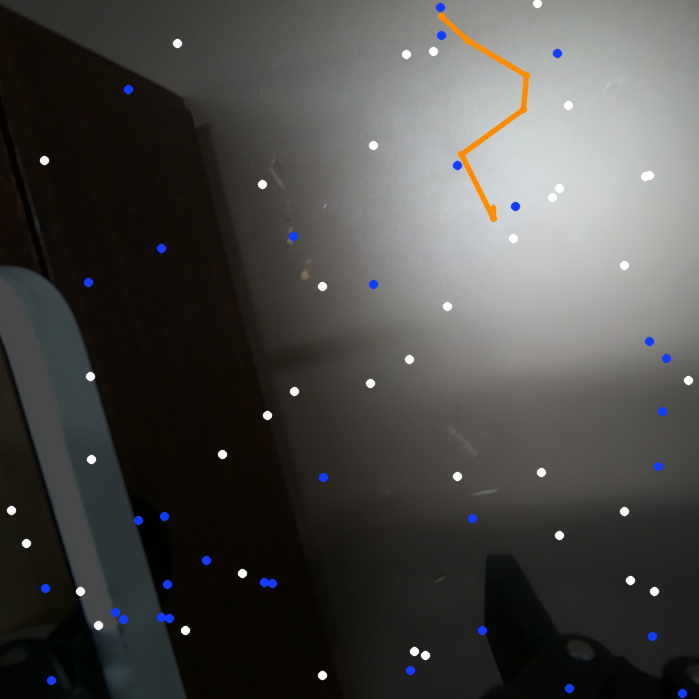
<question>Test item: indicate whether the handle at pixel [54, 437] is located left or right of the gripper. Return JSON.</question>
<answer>{"result": "left"}</answer>
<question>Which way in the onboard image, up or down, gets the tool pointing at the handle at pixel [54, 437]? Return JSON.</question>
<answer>{"result": "up"}</answer>
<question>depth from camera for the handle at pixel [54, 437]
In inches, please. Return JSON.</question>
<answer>{"result_in": 4}</answer>
